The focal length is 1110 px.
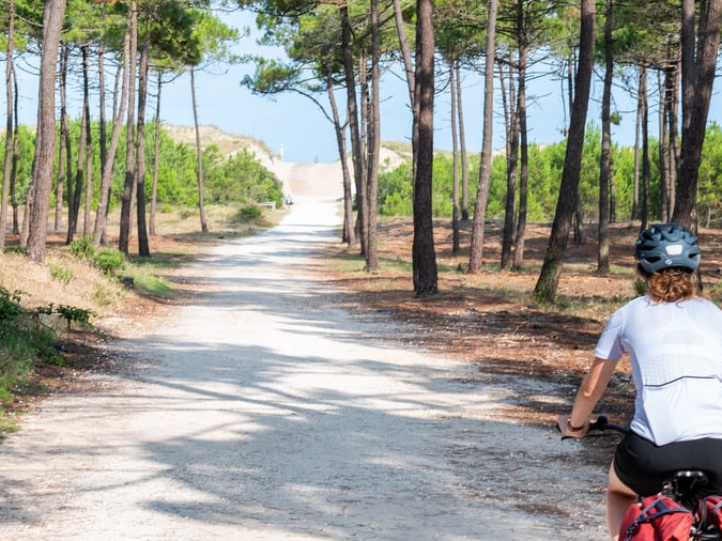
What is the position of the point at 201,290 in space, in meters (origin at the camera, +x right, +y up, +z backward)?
(-4.00, -0.49, -27.58)

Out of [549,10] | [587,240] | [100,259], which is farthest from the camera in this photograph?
[587,240]

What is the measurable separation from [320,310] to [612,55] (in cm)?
1900

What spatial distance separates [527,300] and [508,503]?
580 inches

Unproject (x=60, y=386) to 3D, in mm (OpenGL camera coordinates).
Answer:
(-3553, -1374, -12875)

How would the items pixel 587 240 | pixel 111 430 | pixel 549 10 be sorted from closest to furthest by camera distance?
pixel 111 430
pixel 549 10
pixel 587 240

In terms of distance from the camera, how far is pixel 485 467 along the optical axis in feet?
31.4

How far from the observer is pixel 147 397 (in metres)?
12.4

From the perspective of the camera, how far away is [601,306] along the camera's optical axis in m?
22.6

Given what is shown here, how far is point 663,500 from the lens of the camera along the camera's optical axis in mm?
4405

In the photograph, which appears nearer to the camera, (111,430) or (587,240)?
(111,430)

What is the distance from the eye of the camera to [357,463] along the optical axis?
9618 millimetres

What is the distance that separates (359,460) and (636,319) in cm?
539

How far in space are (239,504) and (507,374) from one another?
6943 millimetres

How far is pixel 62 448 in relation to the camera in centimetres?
977

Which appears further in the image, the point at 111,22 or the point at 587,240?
the point at 587,240

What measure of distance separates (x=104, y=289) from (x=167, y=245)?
2897 centimetres

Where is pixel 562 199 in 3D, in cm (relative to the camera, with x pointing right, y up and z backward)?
(396, 143, -2285)

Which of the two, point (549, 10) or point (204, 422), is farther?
point (549, 10)

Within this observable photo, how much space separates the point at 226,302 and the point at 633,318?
19.8 meters

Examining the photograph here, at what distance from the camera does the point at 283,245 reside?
5395 cm

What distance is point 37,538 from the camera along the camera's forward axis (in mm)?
7185

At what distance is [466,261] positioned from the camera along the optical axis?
44140 millimetres
